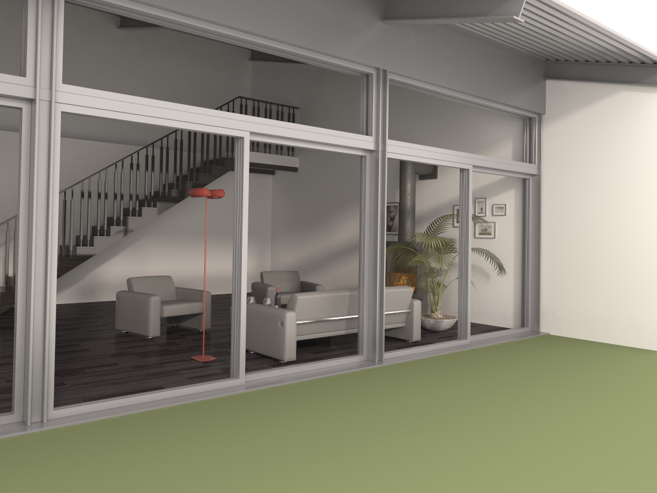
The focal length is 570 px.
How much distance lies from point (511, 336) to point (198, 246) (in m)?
6.92

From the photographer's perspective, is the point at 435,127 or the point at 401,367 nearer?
the point at 401,367

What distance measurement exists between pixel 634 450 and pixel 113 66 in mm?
11507

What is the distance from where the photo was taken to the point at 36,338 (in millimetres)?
3935

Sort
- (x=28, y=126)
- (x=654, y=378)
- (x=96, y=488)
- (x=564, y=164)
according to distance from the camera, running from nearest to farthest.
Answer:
1. (x=96, y=488)
2. (x=28, y=126)
3. (x=654, y=378)
4. (x=564, y=164)

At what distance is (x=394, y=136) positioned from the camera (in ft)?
33.6

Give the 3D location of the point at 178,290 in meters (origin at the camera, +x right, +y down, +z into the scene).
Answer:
(-2.11, 0.62, 8.07)

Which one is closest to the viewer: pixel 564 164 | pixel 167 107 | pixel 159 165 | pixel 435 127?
pixel 167 107

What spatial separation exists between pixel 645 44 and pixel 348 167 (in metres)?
5.55

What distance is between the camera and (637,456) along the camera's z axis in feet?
11.7

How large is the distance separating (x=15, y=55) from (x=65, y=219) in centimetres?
368

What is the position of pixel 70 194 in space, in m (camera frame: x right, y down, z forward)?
(-4.69, -0.95, 10.41)

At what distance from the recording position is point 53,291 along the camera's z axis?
3999 millimetres

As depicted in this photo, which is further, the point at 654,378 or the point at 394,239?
the point at 394,239

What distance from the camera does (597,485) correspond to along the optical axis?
3.15 m

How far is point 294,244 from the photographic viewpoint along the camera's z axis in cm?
1255

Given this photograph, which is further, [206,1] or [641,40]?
[641,40]

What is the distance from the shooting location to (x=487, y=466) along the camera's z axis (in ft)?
11.1

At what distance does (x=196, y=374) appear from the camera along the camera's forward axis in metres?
5.43

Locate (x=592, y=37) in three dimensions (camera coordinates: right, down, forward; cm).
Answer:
(286, -226, 612)

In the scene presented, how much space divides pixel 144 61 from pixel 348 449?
10876 mm

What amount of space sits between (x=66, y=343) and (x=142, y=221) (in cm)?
386

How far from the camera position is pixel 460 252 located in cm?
712
